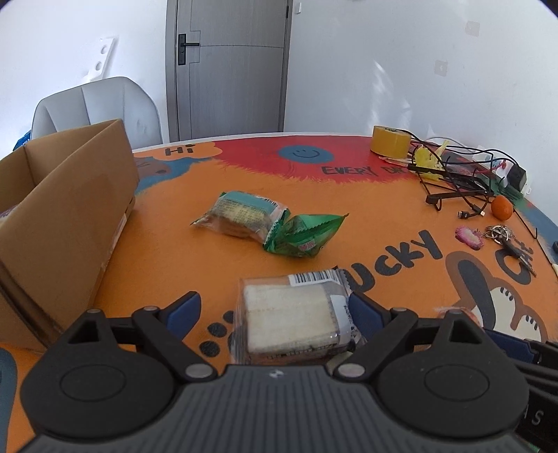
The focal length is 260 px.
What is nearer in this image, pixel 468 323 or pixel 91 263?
pixel 468 323

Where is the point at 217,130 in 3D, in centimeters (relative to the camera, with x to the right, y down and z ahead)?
(-43.2, -76.7, 179.4)

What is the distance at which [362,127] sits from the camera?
1070 millimetres

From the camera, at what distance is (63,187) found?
0.115 meters

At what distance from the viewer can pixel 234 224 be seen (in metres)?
0.227

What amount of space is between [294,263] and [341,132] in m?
1.203

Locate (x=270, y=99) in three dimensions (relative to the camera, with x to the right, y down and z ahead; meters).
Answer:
(-0.036, -1.017, 1.787)

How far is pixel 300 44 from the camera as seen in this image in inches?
54.66

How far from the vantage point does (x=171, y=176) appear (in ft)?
1.094

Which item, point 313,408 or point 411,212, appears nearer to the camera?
point 313,408

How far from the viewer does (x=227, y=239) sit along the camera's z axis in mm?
233

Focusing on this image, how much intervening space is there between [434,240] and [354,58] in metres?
1.124

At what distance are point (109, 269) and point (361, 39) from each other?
1.271m

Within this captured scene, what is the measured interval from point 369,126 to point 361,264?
100.9cm

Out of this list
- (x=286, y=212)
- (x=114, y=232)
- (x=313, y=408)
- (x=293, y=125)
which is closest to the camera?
(x=313, y=408)

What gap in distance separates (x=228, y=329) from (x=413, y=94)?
0.974m

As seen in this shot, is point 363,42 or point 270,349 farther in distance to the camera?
point 363,42

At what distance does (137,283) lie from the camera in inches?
7.17

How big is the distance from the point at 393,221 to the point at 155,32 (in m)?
1.843

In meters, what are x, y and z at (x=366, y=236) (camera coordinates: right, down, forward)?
(0.091, 0.003, 0.249)

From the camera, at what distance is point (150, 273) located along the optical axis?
0.192 meters

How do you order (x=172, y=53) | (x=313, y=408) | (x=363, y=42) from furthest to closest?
(x=172, y=53), (x=363, y=42), (x=313, y=408)

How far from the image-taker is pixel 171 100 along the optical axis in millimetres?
1529
